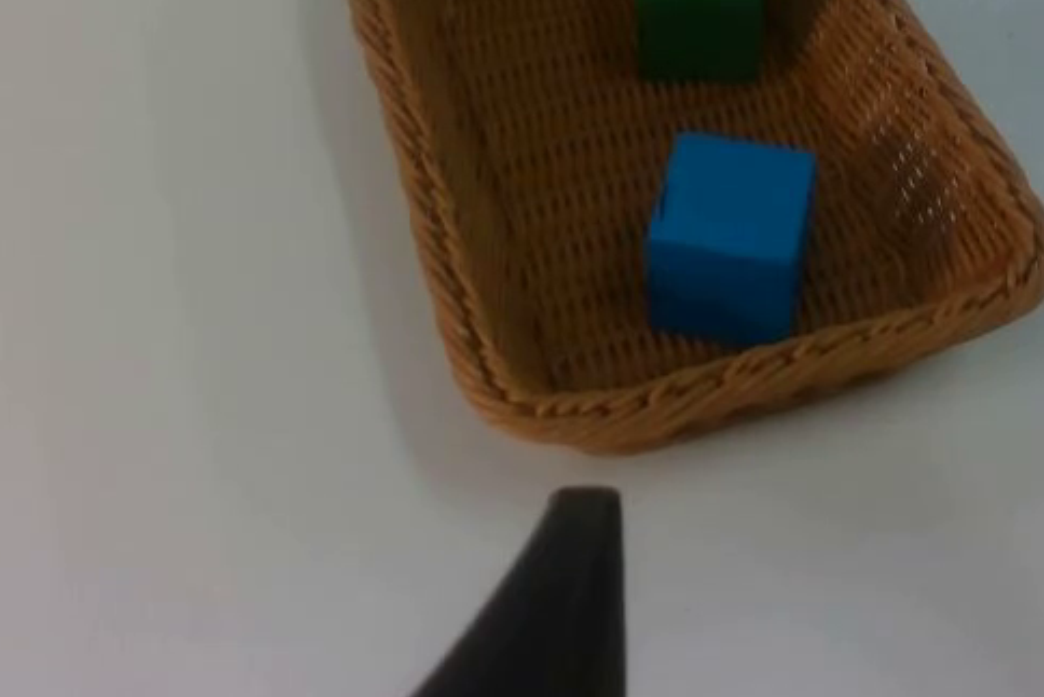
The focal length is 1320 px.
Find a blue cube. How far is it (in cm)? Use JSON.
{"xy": [725, 236], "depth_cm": 42.6}
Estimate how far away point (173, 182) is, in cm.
52.2
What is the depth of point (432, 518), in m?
0.429
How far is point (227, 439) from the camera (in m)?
0.448
